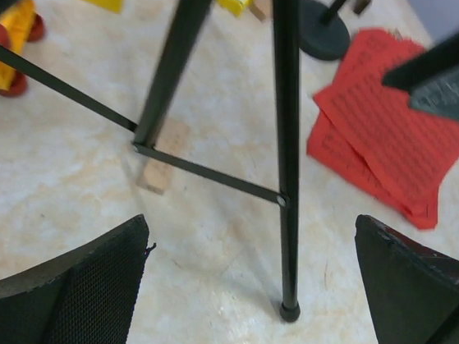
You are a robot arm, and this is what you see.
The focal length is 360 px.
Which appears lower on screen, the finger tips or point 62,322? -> Point 62,322 is lower in the image.
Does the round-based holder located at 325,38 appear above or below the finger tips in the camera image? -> In the camera image, the round-based holder located at 325,38 is above the finger tips.
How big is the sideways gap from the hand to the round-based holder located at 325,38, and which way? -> Maybe 10.4 centimeters to the right.
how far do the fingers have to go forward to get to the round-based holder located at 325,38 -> 39.6 centimeters forward.
